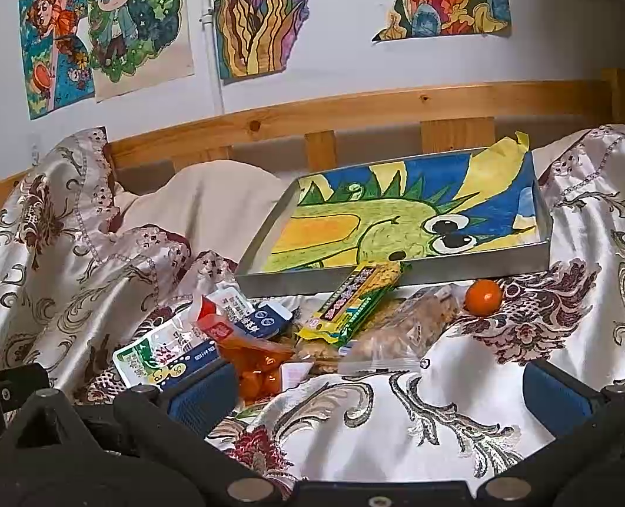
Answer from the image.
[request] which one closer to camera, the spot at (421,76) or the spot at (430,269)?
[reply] spot at (430,269)
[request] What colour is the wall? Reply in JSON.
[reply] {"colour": "white"}
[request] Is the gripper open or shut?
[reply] The gripper is open.
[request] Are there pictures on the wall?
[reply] Yes, several colourful pictures are on the wall.
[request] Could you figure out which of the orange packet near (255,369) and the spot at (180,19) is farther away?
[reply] spot at (180,19)
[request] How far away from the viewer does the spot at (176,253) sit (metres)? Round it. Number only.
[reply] 0.58
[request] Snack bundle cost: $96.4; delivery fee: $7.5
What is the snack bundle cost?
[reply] $96.4
